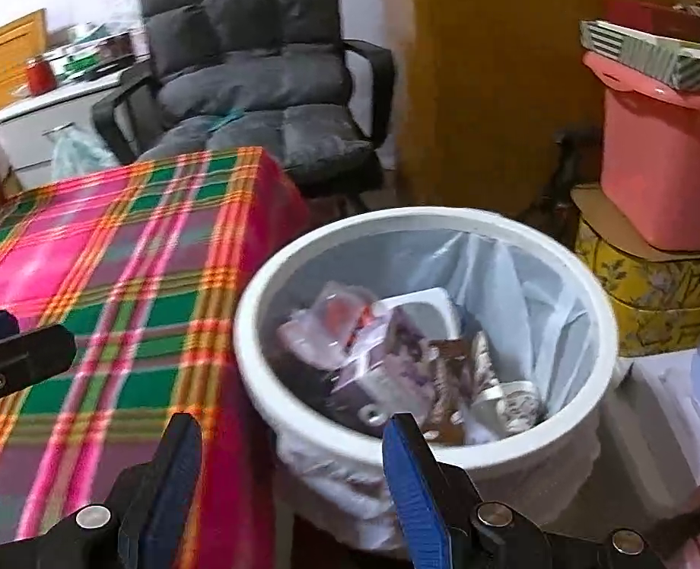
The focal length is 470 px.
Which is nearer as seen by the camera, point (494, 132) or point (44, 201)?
point (44, 201)

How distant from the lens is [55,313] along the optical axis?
319 millimetres

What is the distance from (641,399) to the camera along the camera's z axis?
19.91 inches

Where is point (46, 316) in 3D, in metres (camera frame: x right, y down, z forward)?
(-0.240, 0.023, 0.316)

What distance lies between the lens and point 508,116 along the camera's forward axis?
602 millimetres

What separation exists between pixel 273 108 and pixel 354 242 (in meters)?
0.618

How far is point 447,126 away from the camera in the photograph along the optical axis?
61.9 centimetres

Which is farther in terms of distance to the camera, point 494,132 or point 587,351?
point 494,132

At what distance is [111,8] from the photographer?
106.8 cm

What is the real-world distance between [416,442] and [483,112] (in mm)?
593

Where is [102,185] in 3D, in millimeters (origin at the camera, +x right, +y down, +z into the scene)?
(-307, -129, 520)

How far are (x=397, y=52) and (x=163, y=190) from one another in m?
0.558

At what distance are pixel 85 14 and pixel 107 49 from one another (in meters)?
0.415

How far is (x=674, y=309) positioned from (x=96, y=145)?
1.166m

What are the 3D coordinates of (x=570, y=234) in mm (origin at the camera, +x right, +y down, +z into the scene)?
(352, -81, 684)

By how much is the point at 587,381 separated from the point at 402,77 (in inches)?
26.68

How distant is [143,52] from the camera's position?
103.6 cm

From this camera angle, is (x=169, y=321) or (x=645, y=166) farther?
(x=645, y=166)

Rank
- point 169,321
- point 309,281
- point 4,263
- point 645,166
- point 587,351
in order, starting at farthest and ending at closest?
point 645,166 > point 4,263 > point 309,281 > point 169,321 > point 587,351

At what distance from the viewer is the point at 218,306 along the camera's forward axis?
0.309m

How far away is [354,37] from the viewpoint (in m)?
1.259

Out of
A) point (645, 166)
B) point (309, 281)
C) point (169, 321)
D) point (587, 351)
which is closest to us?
point (587, 351)

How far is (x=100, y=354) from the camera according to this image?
0.278m
